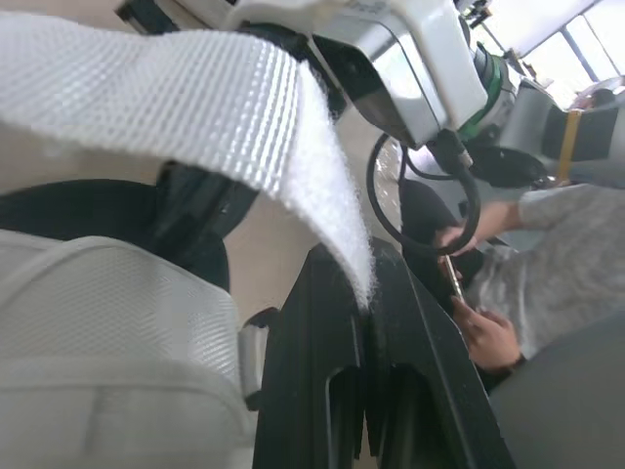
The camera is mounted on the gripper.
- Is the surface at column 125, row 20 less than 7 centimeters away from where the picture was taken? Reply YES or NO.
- NO
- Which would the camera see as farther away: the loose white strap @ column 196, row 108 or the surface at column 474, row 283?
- the surface at column 474, row 283
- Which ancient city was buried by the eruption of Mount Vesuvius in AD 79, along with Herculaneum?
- Pompeii
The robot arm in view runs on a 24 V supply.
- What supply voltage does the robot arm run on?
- 24 V
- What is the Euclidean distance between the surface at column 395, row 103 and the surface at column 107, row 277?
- 9 centimeters
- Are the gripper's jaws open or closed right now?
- The gripper is closed, pinching the end of the strap.
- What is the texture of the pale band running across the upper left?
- Woven, ribbed webbing
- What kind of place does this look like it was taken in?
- An indoor room with windows
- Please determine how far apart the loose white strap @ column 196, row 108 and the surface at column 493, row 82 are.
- 24 centimeters
